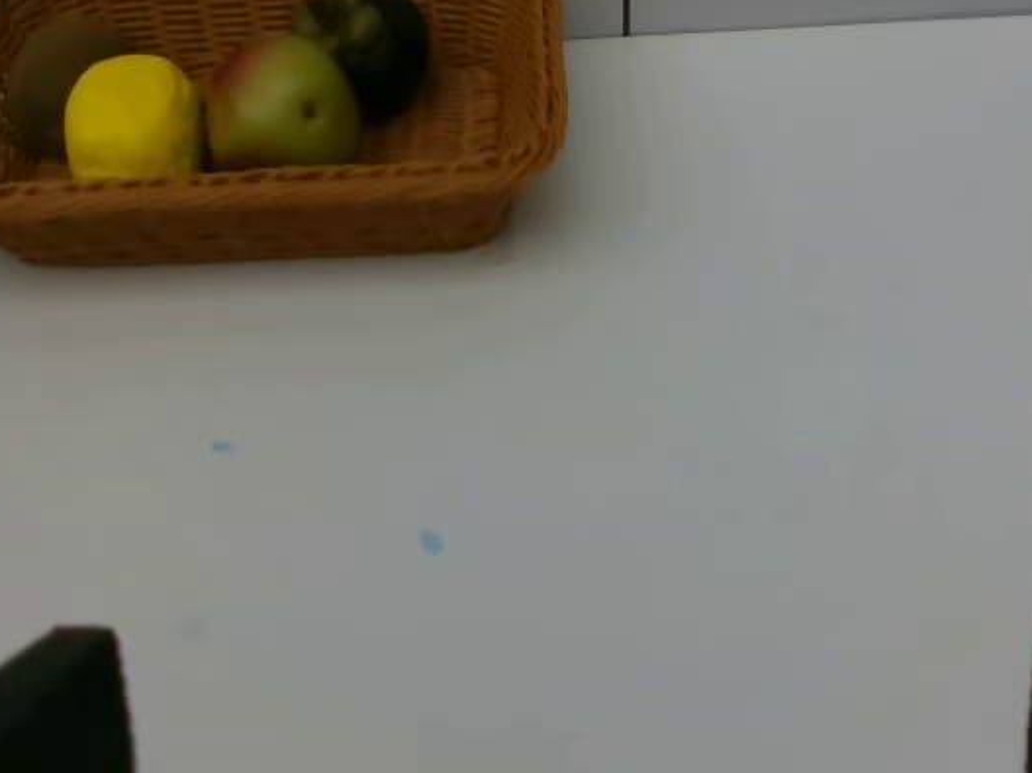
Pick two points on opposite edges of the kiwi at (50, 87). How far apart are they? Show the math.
Actual size: about 6.9 cm
Edge pixels: (18, 134), (98, 20)
Size in pixels = sqrt((98 - 18)^2 + (134 - 20)^2) = 139 px
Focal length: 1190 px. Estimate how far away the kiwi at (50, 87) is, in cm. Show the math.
Distance = focal length * actual size / size in pixels = 1190 * 6.9 / 139 = 59.1 cm
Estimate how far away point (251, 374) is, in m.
0.509
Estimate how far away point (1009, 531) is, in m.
0.449
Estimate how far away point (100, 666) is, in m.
0.113
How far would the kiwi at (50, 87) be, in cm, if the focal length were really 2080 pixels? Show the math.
Distance = focal length * actual size / size in pixels = 2080 * 6.9 / 139 = 103.3 cm
